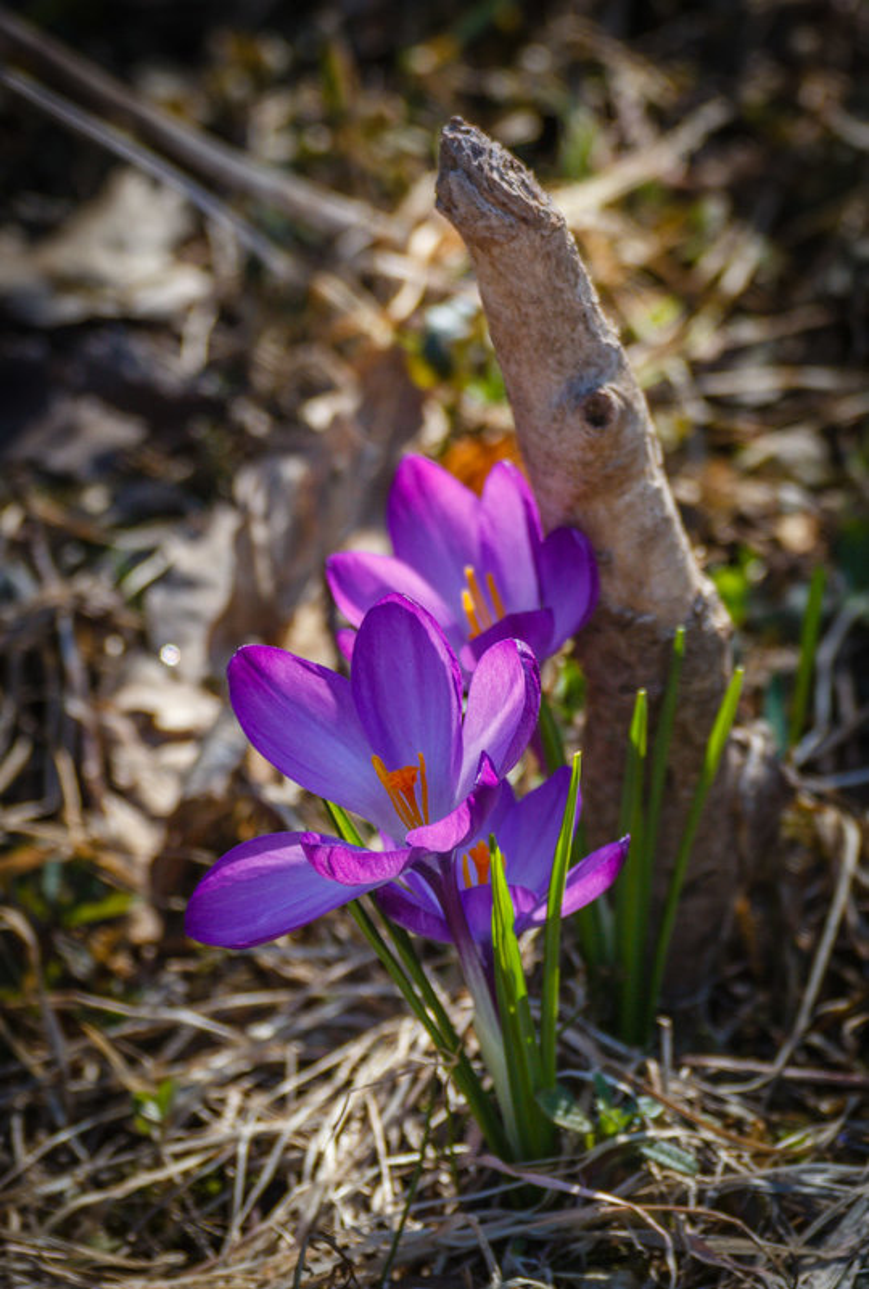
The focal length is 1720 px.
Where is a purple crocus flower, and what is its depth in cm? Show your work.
Pixel: (367, 766)
Endpoints: (197, 937), (499, 641)
Apparent size = √((499 - 197)² + (937 - 641)²) = 423 px
Physical size ≈ 6.2 cm
Depth = focal length · physical size / apparent size = 1720 · 6.2 / 423 = 25.2 cm
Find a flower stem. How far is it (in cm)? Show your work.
Pixel: (478, 995)
Endpoints: (443, 863), (520, 1156)
Apparent size = √((520 - 443)² + (1156 - 863)²) = 303 px
Physical size ≈ 4.7 cm
Depth = focal length · physical size / apparent size = 1720 · 4.7 / 303 = 26.7 cm
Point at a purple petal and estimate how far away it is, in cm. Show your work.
Pixel: (409, 697)
Endpoints: (388, 596), (433, 818)
Apparent size = √((433 - 388)² + (818 - 596)²) = 227 px
Physical size ≈ 3.3 cm
Depth = focal length · physical size / apparent size = 1720 · 3.3 / 227 = 25.0 cm
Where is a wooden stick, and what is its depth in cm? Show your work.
Pixel: (605, 504)
Endpoints: (457, 118), (721, 935)
Apparent size = √((721 - 457)² + (935 - 118)²) = 859 px
Physical size ≈ 14.3 cm
Depth = focal length · physical size / apparent size = 1720 · 14.3 / 859 = 28.6 cm
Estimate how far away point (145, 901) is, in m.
0.380
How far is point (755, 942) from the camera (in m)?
0.338
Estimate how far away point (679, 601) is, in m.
0.298
